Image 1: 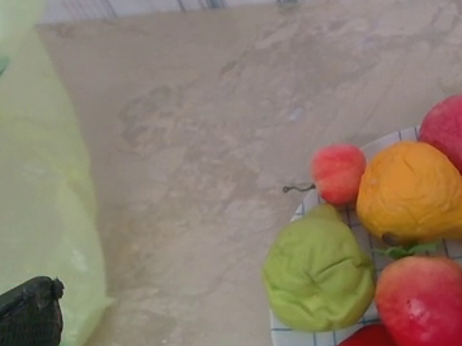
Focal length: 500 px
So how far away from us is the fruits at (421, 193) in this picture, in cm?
27.6 cm
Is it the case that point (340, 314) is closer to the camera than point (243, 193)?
Yes
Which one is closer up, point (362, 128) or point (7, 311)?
Point (7, 311)
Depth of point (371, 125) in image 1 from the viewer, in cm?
39.5 cm
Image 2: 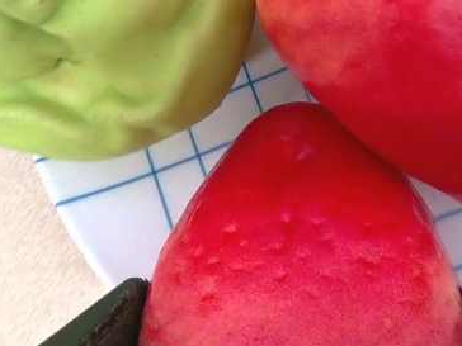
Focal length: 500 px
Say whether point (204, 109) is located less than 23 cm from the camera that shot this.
Yes
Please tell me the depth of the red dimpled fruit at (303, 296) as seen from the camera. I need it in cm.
7.4 cm
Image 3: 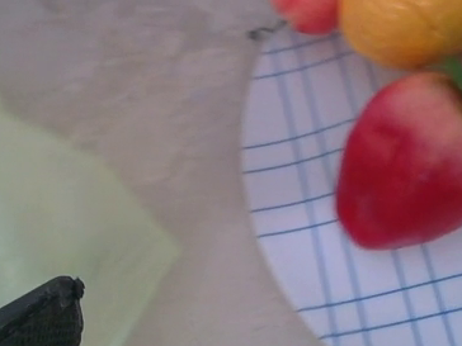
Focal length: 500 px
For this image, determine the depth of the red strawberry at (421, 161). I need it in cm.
16.1 cm
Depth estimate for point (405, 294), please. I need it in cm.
20.0 cm
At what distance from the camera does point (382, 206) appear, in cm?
17.8 cm
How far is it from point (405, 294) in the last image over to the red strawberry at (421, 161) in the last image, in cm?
6.7 cm
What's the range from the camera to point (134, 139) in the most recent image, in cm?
29.5 cm
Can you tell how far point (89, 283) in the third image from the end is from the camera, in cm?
35.1 cm
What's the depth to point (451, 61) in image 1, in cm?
40.3 cm
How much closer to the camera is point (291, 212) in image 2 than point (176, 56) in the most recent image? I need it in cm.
21.9 cm
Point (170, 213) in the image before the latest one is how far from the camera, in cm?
13.2 cm
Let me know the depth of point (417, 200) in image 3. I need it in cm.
16.8 cm
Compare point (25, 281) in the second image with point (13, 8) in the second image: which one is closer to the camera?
Point (13, 8) in the second image
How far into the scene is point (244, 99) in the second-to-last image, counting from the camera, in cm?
12.8 cm
